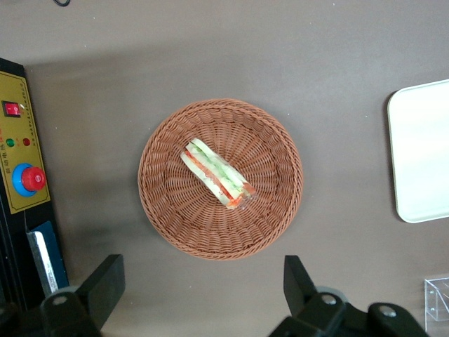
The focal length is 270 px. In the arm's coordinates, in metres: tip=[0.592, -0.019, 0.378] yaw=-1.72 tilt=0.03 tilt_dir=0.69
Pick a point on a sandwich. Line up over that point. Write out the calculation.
Sandwich: at (216, 174)
Spot straight below the gripper: (221, 177)
Offset right in the picture ≈ -0.010 m
Offset up in the picture ≈ 0.005 m
Picture right, in the arm's axes = (cos(yaw), sin(yaw)) = (cos(-1.72), sin(-1.72)) = (-0.149, -0.989)
Picture up, in the arm's axes = (-sin(yaw), cos(yaw)) = (0.989, -0.149)
Move = offset right × picture right + offset up × picture up = -0.010 × (-0.149, -0.989) + 0.005 × (0.989, -0.149) = (0.006, 0.009) m
Target = tip + move = (0.592, -0.019) + (0.006, 0.009) = (0.598, -0.010) m
Length of the move = √(0.006² + 0.009²) = 0.011 m
Lined up before the move (within 0.02 m)? 0.011 < 0.02, so yes
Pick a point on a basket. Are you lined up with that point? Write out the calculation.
Basket: at (161, 210)
Spot straight below the gripper: (221, 177)
Offset right in the picture ≈ -0.118 m
Offset up in the picture ≈ -0.072 m
Picture right, in the arm's axes = (cos(yaw), sin(yaw)) = (cos(-1.72), sin(-1.72)) = (-0.149, -0.989)
Picture up, in the arm's axes = (-sin(yaw), cos(yaw)) = (0.989, -0.149)
Move = offset right × picture right + offset up × picture up = -0.118 × (-0.149, -0.989) + (-0.072) × (0.989, -0.149) = (-0.054, 0.127) m
Target = tip + move = (0.592, -0.019) + (-0.054, 0.127) = (0.538, 0.108) m
Length of the move = √((-0.054)² + 0.127²) = 0.138 m
Lined up (within 0.02 m)? 0.138 ≥ 0.02, so no
